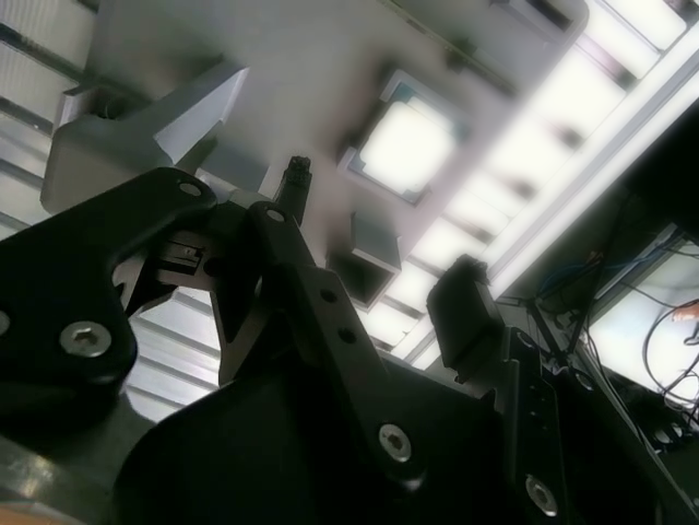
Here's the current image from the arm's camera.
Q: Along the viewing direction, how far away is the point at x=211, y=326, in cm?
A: 34.0 centimeters
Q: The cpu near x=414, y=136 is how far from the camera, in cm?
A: 23.6 centimeters
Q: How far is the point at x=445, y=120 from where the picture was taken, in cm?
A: 23.5 centimeters
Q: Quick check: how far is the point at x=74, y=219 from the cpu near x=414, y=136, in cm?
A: 19.0 centimeters
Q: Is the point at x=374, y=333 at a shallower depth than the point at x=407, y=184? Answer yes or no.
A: No
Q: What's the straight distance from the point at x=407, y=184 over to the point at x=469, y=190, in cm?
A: 5.0 centimeters
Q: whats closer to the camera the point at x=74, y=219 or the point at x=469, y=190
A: The point at x=74, y=219
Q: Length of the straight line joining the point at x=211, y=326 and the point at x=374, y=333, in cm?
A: 12.8 centimeters
